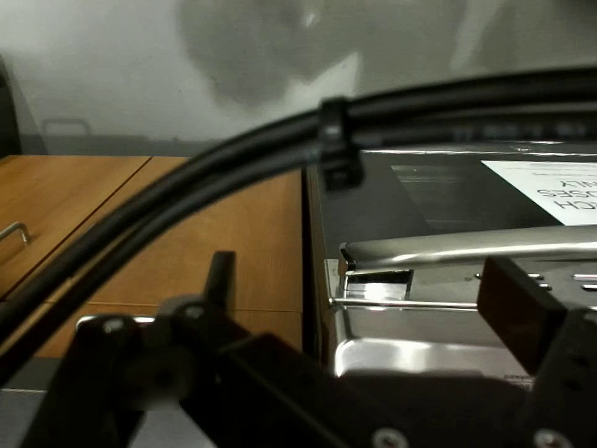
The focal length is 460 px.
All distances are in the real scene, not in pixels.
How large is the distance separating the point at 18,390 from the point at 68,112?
1.04 m

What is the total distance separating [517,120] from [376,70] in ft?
3.54

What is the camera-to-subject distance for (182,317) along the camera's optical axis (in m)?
0.11

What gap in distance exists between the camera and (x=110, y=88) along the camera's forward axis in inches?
45.45

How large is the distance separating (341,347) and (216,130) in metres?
0.99

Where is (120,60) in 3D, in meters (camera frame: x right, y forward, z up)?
(-0.447, 1.125, 0.411)

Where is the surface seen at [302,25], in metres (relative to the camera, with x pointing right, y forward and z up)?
(0.009, 1.068, 0.464)

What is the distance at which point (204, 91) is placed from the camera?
3.754 feet

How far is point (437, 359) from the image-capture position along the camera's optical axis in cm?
27.1

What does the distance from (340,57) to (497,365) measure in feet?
3.12

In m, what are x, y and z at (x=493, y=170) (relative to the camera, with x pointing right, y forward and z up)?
(0.290, 0.694, 0.080)

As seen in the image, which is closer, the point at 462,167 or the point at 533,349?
the point at 533,349

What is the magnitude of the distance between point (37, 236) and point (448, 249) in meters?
0.60

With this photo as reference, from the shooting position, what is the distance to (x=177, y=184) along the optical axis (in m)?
0.11

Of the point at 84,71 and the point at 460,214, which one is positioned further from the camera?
the point at 84,71

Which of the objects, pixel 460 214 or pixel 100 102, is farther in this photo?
pixel 100 102

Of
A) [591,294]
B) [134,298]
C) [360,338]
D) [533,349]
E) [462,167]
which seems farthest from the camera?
[462,167]

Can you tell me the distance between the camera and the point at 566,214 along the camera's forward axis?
53.2 cm

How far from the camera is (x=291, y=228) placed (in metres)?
0.71

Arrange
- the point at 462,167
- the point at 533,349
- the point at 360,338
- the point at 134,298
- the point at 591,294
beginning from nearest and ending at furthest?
the point at 533,349 < the point at 360,338 < the point at 591,294 < the point at 134,298 < the point at 462,167

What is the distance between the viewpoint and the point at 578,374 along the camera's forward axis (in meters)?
0.09

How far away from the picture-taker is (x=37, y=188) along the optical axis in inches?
35.30

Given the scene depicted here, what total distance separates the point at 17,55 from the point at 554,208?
124.2cm
